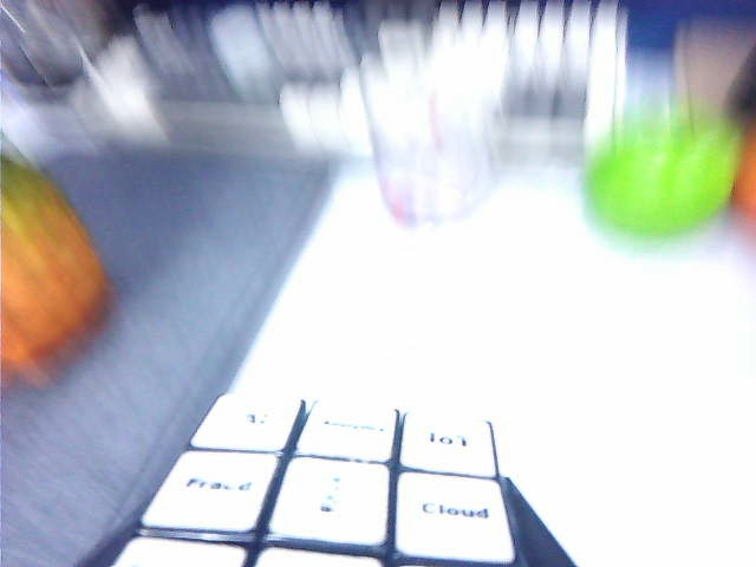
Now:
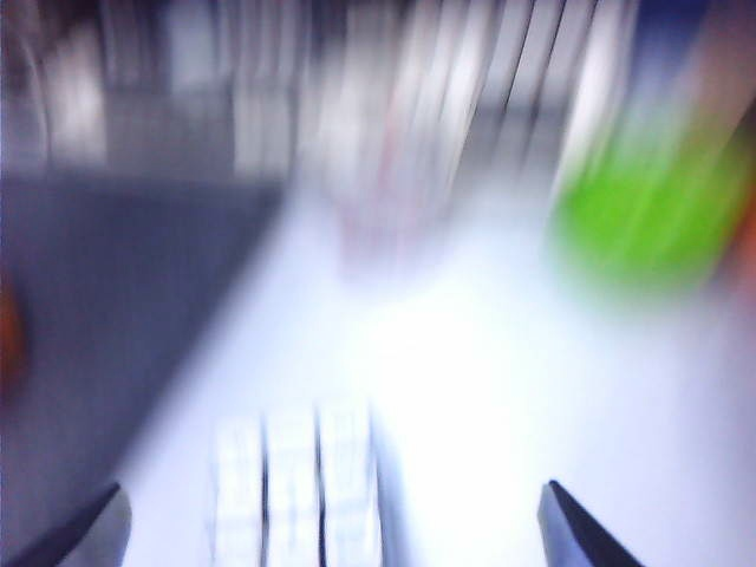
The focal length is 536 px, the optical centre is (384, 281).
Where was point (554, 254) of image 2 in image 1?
[580, 213]
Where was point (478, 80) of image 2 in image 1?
[504, 77]
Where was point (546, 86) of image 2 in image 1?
[563, 81]
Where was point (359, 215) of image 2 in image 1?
[418, 174]
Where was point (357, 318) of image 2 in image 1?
[415, 265]
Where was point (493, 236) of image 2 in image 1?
[525, 202]
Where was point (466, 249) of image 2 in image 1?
[503, 212]
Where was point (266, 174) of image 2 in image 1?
[317, 154]
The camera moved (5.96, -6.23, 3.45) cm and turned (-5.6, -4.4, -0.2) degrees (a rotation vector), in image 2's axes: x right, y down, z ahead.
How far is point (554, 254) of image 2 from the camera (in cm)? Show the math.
In image 1: (580, 213)
Lens distortion: small
Without the rotation = (580, 213) rotated by (5.6, 4.4, 0.2) degrees = (632, 157)
Shift in y = 157 − 254 = -97 px
Pixels from centre = 157 − 281 = -124 px
Depth = (focal length × move down − pixels from centre × move ahead) ÷ shift = (536 × (-6.23) − (-124) × 3.45) ÷ (-97) = (-3339.28 − (-427.8)) ÷ (-97) = -2911.48 ÷ (-97) = 30.0 cm
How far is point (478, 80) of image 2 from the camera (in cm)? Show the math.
In image 1: (504, 77)
Lens distortion: small
Without the rotation = (504, 77) rotated by (5.6, 4.4, 0.2) degrees = (555, 10)
Shift in x = 555 − 478 = 77 px
Pixels from centre = 555 − 384 = 171 px
Depth = (focal length × move right − pixels from centre × move ahead) ÷ shift = (536 × 5.96 − 171 × 3.45) ÷ 77 = (3194.56 − 589.95) ÷ 77 = 2604.61 ÷ 77 = 33.8 cm
